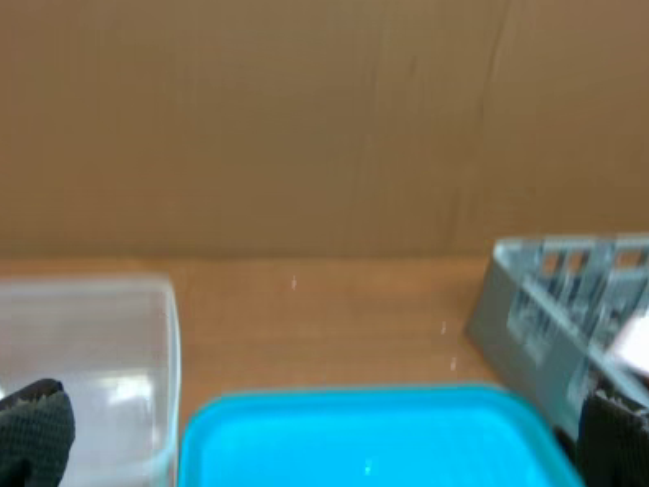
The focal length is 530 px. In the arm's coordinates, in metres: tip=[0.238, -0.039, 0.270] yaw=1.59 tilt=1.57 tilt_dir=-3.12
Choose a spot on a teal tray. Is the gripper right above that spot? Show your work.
Teal tray: at (426, 450)
Going straight down, the gripper lands: below the picture
Offset right in the picture ≈ 0.118 m
Offset up in the picture ≈ 0.242 m
Picture right, in the arm's axes = (cos(yaw), sin(yaw)) = (cos(1.59), sin(1.59)) = (-0.019, 1.000)
Picture up, in the arm's axes = (-sin(yaw), cos(yaw)) = (-1.000, -0.019)
Move = offset right × picture right + offset up × picture up = 0.118 × (-0.019, 1.000) + 0.242 × (-1.000, -0.019) = (-0.244, 0.113) m
New position = tip + move = (0.238, -0.039) + (-0.244, 0.113) = (-0.006, 0.074) m
Distance to move = √((-0.244)² + 0.113²) = 0.269 m
Lined up (within 0.02 m)? 0.269 ≥ 0.02, so no
